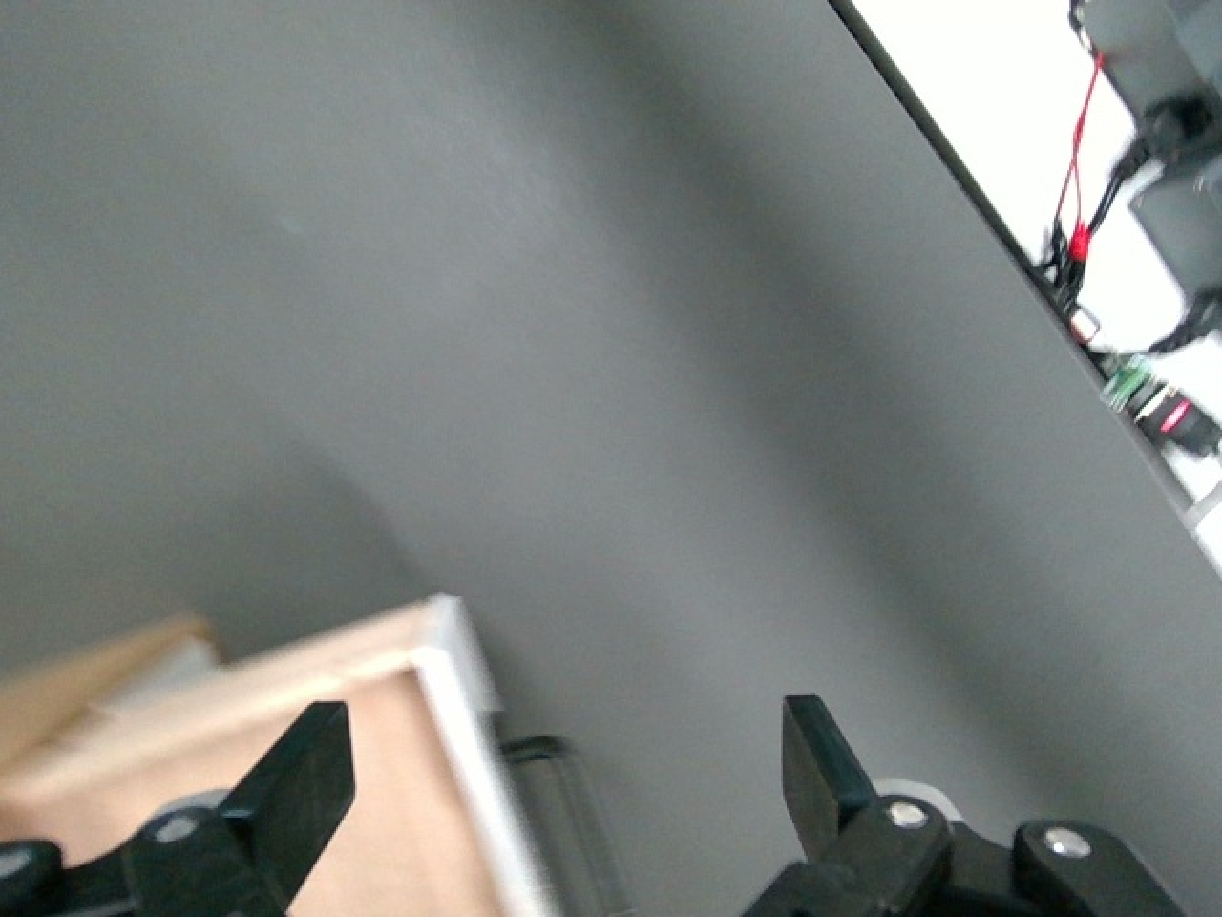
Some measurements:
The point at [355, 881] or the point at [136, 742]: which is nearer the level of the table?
The point at [355, 881]
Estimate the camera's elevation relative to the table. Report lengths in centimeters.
48.3cm
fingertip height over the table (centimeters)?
32.8cm
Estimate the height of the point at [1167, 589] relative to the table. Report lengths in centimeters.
0.0cm
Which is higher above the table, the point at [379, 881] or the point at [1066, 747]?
The point at [379, 881]
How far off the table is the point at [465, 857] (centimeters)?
12.9cm
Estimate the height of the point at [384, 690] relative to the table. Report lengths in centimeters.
12.7cm
